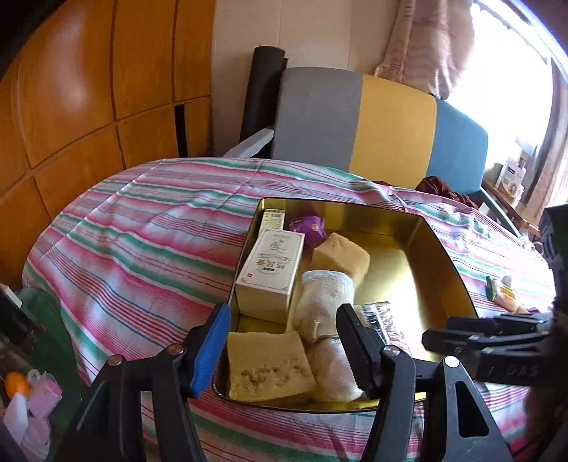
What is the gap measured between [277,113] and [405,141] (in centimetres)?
61.4

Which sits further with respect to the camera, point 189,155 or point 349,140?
point 189,155

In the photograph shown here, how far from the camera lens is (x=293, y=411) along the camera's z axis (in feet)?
0.386

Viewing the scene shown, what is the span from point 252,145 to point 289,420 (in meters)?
0.814

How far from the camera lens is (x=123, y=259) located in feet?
0.909

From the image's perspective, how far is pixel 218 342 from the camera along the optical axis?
0.094m

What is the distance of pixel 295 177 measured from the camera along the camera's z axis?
49.3 centimetres

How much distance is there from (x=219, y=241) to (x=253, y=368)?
8.45 inches

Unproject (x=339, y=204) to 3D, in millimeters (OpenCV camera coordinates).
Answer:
(89, -69, 328)

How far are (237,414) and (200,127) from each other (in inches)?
52.55

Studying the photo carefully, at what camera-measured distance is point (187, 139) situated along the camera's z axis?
0.978 metres

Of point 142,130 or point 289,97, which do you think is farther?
point 289,97

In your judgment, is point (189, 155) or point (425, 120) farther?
point (189, 155)

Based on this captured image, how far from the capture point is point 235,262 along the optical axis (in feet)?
0.976

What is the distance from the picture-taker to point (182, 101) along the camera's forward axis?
85.8cm

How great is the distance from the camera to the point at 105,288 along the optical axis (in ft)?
0.758

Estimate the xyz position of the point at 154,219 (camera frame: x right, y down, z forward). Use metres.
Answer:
(-0.242, -0.055, 0.359)

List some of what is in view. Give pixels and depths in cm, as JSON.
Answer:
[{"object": "white box", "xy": [270, 272], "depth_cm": 21.2}]
